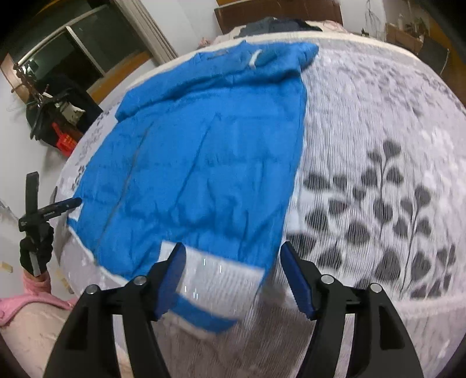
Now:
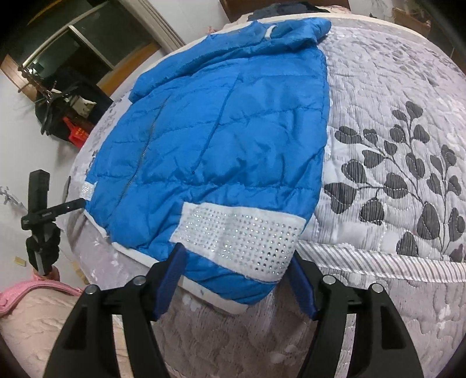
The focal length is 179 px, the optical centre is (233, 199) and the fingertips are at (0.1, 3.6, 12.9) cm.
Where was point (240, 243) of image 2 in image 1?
[207, 287]
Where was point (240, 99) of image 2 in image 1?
[216, 141]
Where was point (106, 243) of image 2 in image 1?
[93, 266]
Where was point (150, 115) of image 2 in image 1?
[133, 143]
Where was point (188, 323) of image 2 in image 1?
[168, 343]
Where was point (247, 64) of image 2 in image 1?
[228, 97]
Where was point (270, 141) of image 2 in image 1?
[238, 193]
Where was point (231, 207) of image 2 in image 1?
[201, 252]
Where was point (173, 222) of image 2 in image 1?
[153, 258]
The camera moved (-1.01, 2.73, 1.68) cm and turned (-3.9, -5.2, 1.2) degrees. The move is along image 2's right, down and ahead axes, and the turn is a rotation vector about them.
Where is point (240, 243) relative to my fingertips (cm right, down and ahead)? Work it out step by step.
Same point in image 1: (207, 287)
Lens distortion: too large to triangulate
Depth by eye ≈ 10.2 cm
Right of the camera = (x - centre x) · depth / focal length = (240 - 233) · 10.2 / 179 = 0.4 cm
Down from the camera = (y - centre y) · depth / focal length = (243 - 199) · 10.2 / 179 = 2.5 cm
Offset = (right, down, depth) - fingertips = (0.4, 2.5, 10.2) - (0.1, 3.6, 12.9) = (0.3, -1.1, -2.7) cm
Between the fingers? maybe
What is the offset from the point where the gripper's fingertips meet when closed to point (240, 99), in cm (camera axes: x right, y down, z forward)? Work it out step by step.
Same point in image 1: (216, 141)
Lens distortion: too large to triangulate
Depth by eye ≈ 15.5 cm
Right of the camera ≈ 0.7 cm
Down from the camera ≈ -9.7 cm
Offset = (right, down, depth) - fingertips = (0.7, -9.7, 15.5) - (0.1, 3.6, 12.9) = (0.6, -13.3, 2.6) cm
Between the fingers? no
